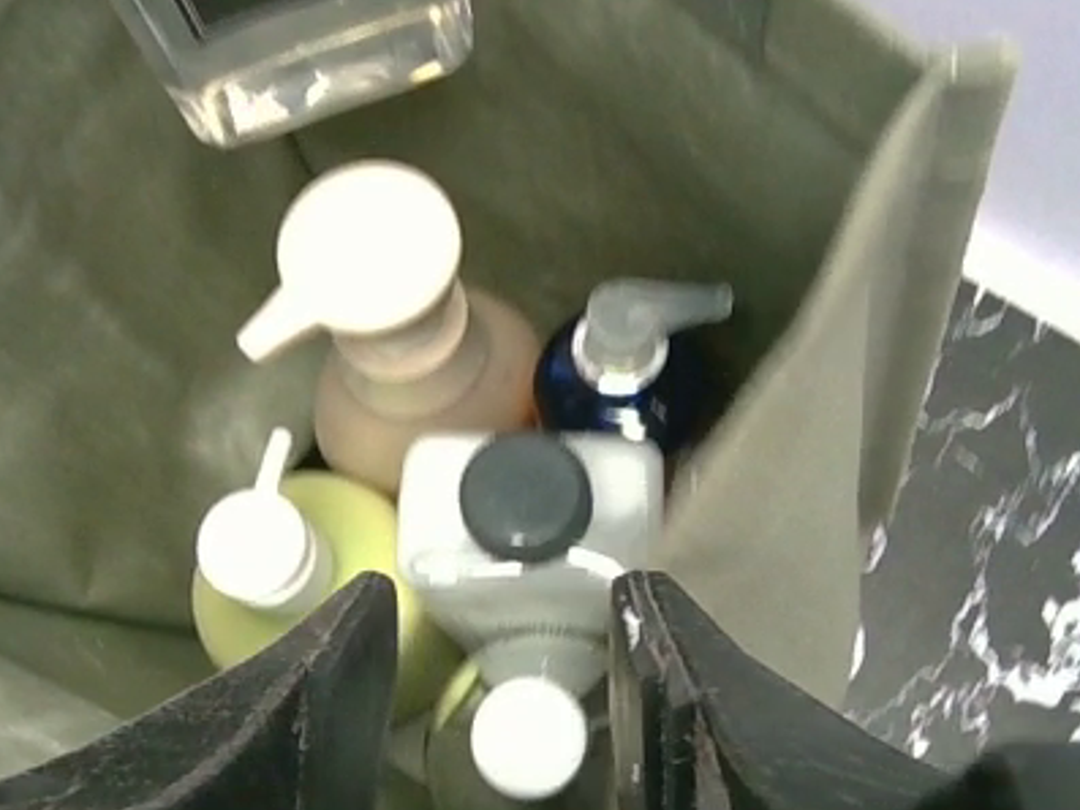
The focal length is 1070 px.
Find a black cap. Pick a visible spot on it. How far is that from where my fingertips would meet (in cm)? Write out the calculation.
Where the fingertips would meet: at (504, 590), depth ≈ 14.9 cm
Black cap: at (523, 520), depth ≈ 27.9 cm
Forward = object depth − fingertip depth = 27.9 − 14.9 = 13.0 cm
Right of the fingertips ≈ -0.2 cm
Down from the fingertips ≈ -0.3 cm
Total distance = √(forward² + right² + down²) = √(13.0² + (-0.2)² + (-0.3)²) = 13.0 cm
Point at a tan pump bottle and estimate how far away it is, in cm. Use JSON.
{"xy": [412, 354], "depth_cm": 30.2}
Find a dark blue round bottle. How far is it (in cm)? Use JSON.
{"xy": [629, 387], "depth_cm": 31.4}
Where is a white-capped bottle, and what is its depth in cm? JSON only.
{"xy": [523, 759], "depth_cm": 27.2}
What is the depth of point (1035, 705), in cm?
43.4
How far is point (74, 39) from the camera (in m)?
0.257
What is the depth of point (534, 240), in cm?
34.5
